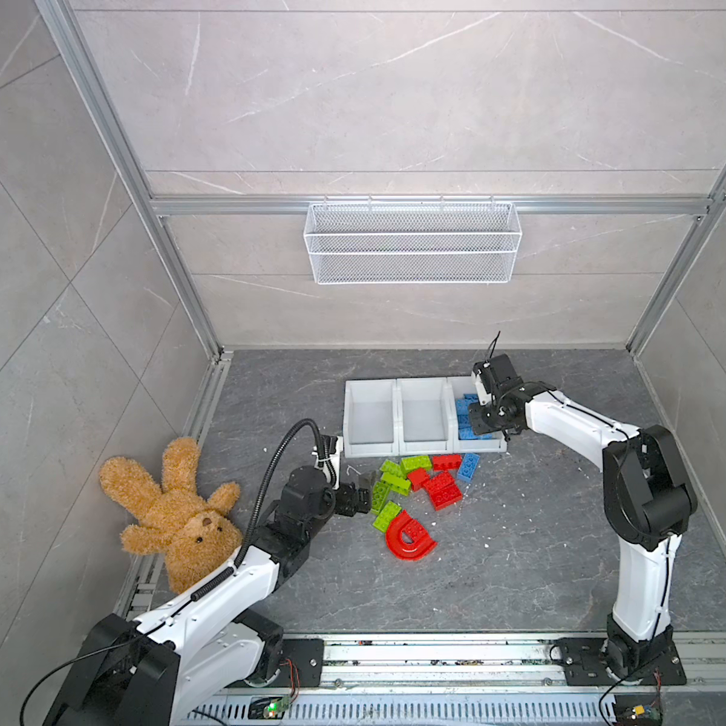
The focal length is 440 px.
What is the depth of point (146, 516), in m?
0.830
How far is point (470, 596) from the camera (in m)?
0.828
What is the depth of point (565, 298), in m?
1.149
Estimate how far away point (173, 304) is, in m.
1.076
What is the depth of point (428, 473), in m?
0.972
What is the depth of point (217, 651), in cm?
57.0
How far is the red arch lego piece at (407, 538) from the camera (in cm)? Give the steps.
Edge pixels: (389, 521), (425, 556)
Actual span ≈ 9.7 cm
Span in pixels = √((425 − 389)² + (556 − 521)²) = 50 px
Depth = focal length × actual span ÷ span in pixels = 440 × 9.7 ÷ 50 = 85.4 cm
